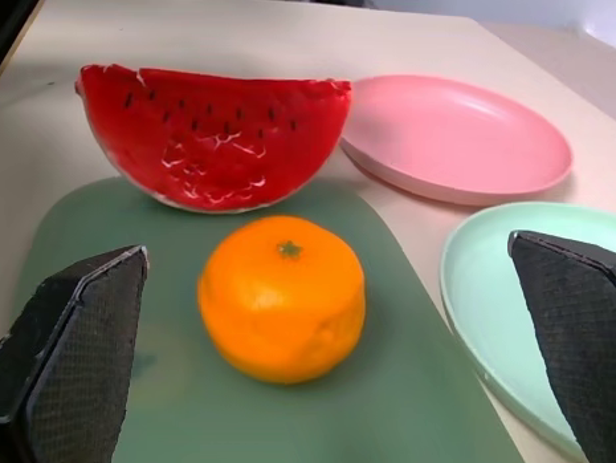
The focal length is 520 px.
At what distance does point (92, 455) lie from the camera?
71mm

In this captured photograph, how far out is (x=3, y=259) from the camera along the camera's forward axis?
10.24 inches

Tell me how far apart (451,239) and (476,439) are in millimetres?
124

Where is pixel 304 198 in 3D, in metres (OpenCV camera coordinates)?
(-0.003, -0.022, 0.349)

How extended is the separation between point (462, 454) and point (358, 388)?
4.9 cm

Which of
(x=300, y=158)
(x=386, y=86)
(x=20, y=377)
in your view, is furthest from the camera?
(x=386, y=86)

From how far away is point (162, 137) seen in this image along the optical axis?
28.9cm

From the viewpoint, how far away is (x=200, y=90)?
0.290 metres

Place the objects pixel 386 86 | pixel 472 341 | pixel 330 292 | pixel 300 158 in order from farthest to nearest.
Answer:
pixel 386 86 > pixel 300 158 > pixel 472 341 > pixel 330 292

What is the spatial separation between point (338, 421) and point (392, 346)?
52 millimetres

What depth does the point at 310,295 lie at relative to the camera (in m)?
0.203

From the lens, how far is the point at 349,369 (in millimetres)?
239

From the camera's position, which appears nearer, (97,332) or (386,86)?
(97,332)

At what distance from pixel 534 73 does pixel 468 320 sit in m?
0.491

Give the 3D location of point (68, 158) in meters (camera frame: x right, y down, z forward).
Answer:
(-0.162, -0.049, 0.343)

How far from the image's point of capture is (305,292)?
0.203 m

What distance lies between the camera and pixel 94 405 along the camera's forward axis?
0.236ft

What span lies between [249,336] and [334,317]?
0.034 m

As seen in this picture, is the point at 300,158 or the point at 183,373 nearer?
the point at 183,373

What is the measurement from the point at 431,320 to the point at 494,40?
2.010 feet

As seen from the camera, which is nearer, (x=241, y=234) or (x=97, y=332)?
(x=97, y=332)

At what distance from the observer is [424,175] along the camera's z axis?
0.397 m

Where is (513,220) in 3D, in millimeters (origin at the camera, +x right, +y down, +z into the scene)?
(135, -7, 353)
